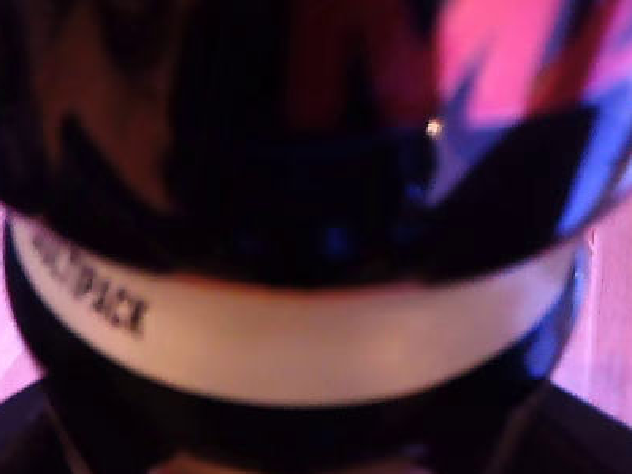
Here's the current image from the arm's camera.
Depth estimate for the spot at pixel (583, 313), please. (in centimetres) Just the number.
35.2

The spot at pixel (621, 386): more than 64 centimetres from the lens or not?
No.

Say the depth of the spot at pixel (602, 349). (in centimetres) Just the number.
33.8

